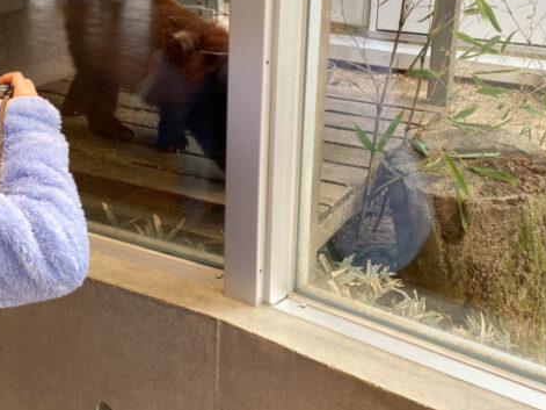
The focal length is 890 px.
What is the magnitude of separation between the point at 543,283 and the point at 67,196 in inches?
25.1

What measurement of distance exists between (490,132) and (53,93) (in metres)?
0.81

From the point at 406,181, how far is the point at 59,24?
72 centimetres

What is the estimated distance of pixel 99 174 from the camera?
163cm

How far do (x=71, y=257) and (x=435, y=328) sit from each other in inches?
23.5

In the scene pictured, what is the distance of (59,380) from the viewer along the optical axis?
1.58m

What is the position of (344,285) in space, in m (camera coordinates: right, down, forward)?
(0.11, 0.12, 1.40)

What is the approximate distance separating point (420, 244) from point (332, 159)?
0.18 metres

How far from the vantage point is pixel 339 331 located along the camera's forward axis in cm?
135

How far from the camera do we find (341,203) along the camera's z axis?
4.57 ft

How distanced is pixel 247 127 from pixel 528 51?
39cm

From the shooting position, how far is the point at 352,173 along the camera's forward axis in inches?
54.1

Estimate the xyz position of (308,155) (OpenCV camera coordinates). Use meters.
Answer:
(0.05, -0.08, 1.38)

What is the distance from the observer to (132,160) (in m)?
1.61

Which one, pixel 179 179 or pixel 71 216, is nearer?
pixel 71 216

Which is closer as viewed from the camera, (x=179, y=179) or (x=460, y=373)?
(x=460, y=373)

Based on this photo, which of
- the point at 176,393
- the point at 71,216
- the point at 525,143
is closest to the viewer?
the point at 71,216

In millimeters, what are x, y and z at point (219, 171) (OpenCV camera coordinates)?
(-85, -54, 1426)

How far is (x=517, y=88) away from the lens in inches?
46.8

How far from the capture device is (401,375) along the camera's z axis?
1.26 metres

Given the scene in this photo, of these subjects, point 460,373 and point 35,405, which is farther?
point 35,405

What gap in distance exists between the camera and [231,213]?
1.37 meters

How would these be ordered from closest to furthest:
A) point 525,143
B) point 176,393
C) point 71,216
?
1. point 71,216
2. point 525,143
3. point 176,393
